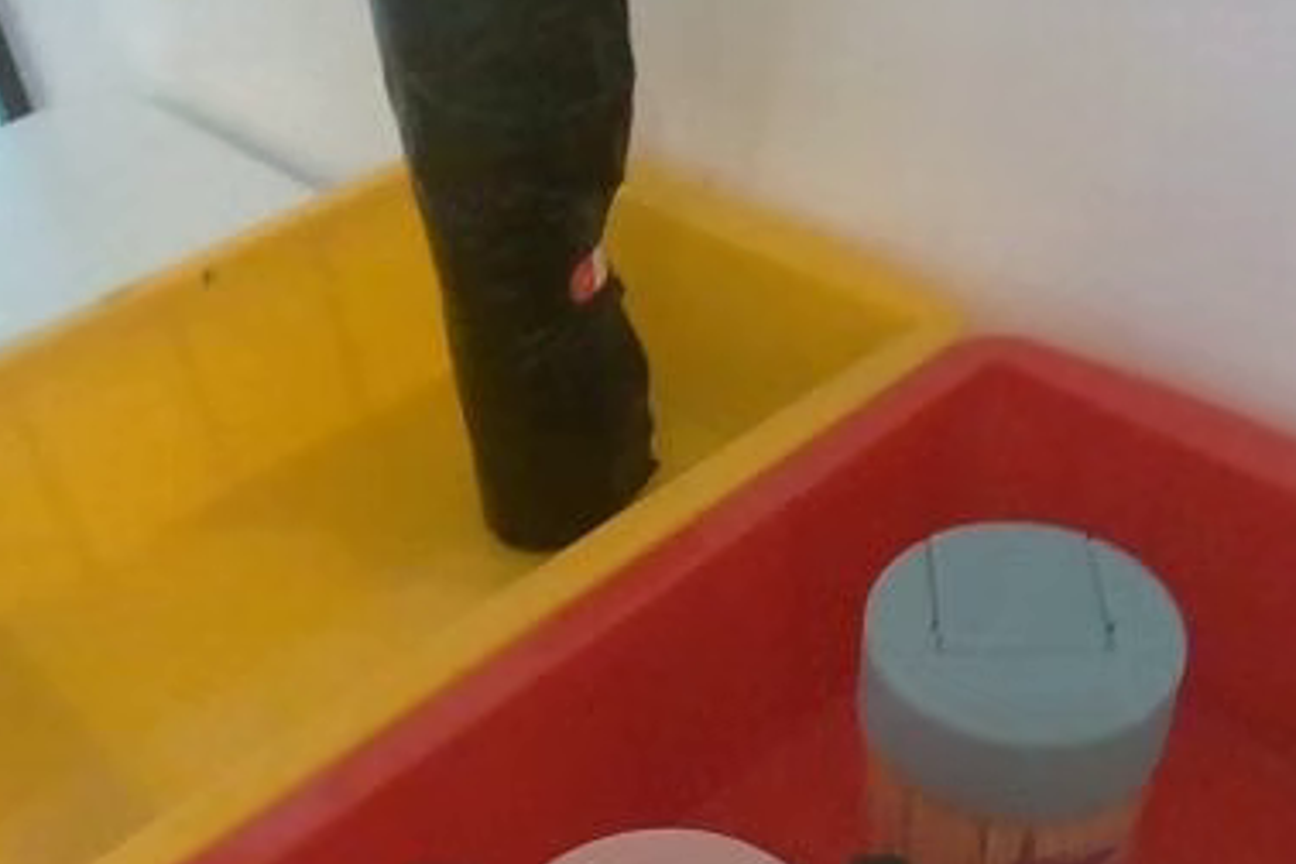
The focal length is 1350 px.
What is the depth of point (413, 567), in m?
0.36
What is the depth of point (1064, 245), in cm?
29.9
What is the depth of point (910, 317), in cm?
30.6
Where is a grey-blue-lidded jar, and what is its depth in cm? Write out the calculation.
Position in the image: (1023, 653)
Endpoints: (857, 715), (1146, 788)
Size in the image = sqrt((1146 - 857)^2 + (788 - 715)^2) = 298 px
Real size ≈ 4.5 cm
Depth = focal length * real size / size in the image = 1350 * 4.5 / 298 = 20.4 cm
